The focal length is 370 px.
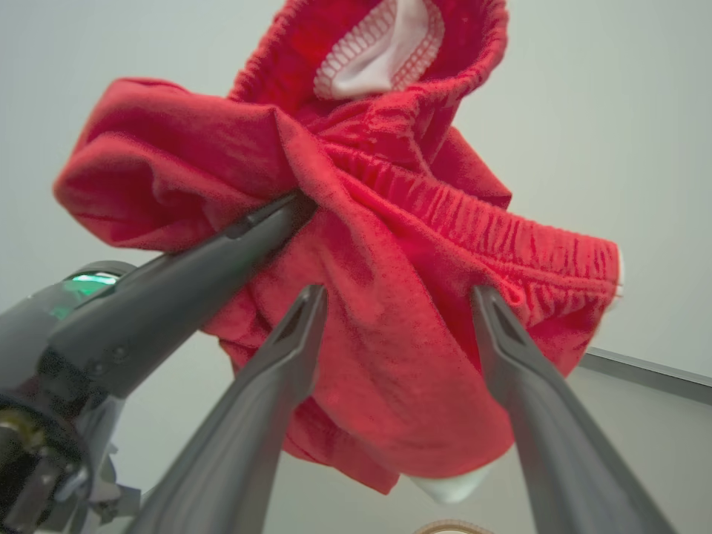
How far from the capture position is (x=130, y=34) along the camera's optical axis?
52.5cm

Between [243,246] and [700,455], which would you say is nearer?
[243,246]

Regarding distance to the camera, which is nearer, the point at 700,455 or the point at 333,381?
the point at 333,381

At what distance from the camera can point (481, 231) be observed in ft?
0.341

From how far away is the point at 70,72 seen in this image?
21.04 inches

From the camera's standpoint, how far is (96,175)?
0.111 metres

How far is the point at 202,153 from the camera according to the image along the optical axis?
0.113 meters

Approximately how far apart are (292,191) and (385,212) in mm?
32

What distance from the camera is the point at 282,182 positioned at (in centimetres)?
11.6

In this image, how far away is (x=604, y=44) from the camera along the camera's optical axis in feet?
1.745

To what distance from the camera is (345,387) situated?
11.8 centimetres

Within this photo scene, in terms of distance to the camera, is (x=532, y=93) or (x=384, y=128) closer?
(x=384, y=128)

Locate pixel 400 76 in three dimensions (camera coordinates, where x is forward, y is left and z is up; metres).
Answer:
(0.110, -0.014, 0.059)

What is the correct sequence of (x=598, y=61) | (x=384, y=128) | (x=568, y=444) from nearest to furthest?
(x=568, y=444), (x=384, y=128), (x=598, y=61)

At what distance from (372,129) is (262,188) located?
0.040 meters

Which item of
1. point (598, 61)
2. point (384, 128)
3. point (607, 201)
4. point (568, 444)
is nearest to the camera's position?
point (568, 444)

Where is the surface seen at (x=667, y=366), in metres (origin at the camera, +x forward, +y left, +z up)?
(0.639, -0.596, -0.192)

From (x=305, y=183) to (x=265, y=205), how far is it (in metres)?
0.019

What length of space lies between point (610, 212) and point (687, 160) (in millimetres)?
137

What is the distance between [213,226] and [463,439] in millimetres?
104

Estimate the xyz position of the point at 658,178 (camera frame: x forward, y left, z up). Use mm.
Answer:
(547, -492, 145)

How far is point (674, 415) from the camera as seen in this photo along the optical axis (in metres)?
0.625

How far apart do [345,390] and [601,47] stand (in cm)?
69.3
